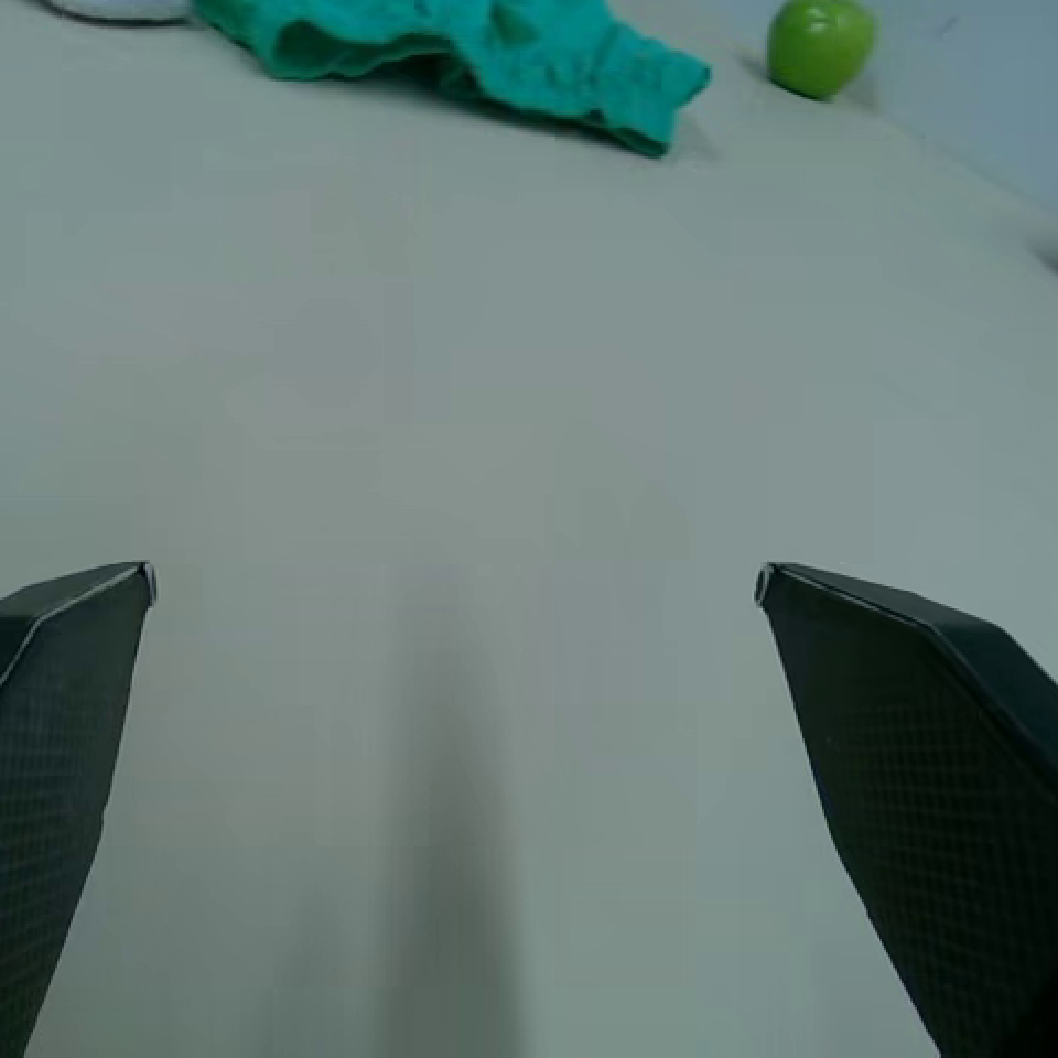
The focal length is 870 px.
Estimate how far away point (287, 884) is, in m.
0.132
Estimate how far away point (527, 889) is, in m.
0.141
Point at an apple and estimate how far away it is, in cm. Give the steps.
Location: (823, 38)
Edges: (770, 49), (871, 49)
Apparent size = 871 - 770 = 101 px
Real size ≈ 7.0 cm
Depth = focal length * real size / apparent size = 870 * 7.0 / 101 = 60.3 cm
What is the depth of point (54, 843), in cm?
7.1
